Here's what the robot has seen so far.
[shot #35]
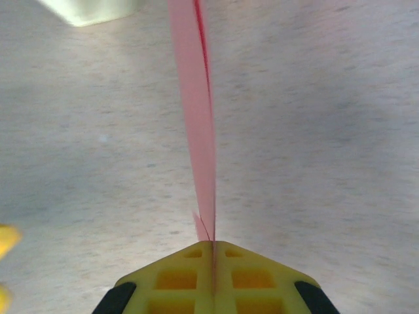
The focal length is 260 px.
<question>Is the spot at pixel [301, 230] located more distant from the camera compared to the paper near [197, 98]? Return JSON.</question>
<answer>{"value": false}</answer>
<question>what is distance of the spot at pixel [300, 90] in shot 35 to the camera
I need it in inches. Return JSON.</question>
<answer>{"value_in": 9.5}</answer>
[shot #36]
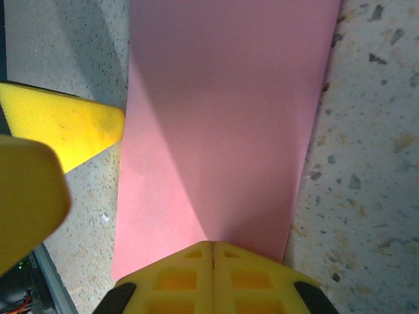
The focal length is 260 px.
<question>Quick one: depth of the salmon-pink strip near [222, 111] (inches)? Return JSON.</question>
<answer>{"value_in": 3.6}</answer>
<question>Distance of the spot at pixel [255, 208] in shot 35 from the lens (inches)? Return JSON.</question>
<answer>{"value_in": 9.4}</answer>
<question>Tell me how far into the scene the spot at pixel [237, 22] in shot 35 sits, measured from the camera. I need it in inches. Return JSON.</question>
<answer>{"value_in": 10.7}</answer>
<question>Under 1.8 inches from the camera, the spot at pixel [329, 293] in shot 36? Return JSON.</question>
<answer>{"value": false}</answer>
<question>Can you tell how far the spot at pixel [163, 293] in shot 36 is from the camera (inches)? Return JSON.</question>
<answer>{"value_in": 2.4}</answer>
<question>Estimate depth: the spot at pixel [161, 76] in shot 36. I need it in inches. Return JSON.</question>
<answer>{"value_in": 4.6}</answer>
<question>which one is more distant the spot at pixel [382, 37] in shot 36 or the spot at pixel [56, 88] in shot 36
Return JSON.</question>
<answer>{"value": "spot at pixel [56, 88] in shot 36"}</answer>
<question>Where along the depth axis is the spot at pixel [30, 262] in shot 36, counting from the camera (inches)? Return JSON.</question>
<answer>{"value_in": 14.2}</answer>
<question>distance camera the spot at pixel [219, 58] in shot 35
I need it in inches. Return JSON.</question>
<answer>{"value_in": 10.7}</answer>
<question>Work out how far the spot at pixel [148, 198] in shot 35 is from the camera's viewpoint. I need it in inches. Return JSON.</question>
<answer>{"value_in": 10.7}</answer>
